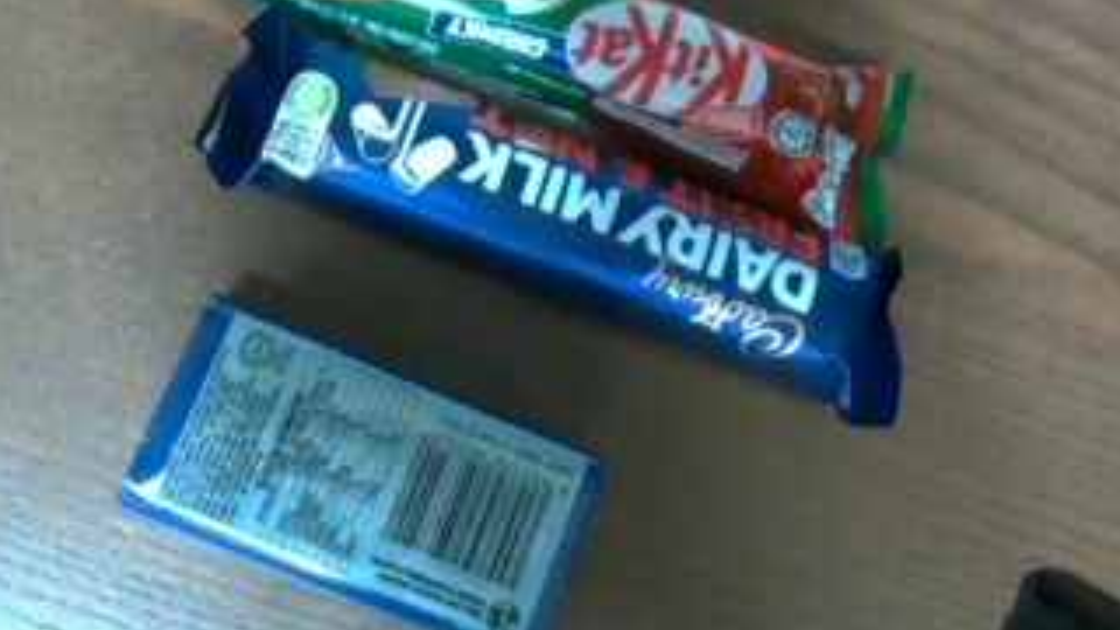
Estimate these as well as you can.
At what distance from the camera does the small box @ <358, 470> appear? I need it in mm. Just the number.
195
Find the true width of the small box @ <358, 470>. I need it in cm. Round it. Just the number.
4
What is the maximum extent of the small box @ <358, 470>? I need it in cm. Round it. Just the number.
8
